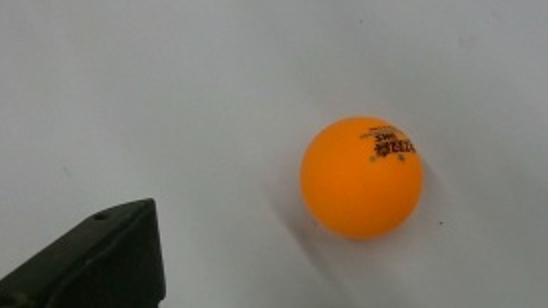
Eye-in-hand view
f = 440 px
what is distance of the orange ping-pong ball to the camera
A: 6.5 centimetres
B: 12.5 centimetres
B
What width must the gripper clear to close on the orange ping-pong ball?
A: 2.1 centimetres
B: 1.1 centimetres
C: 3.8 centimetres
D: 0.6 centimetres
C
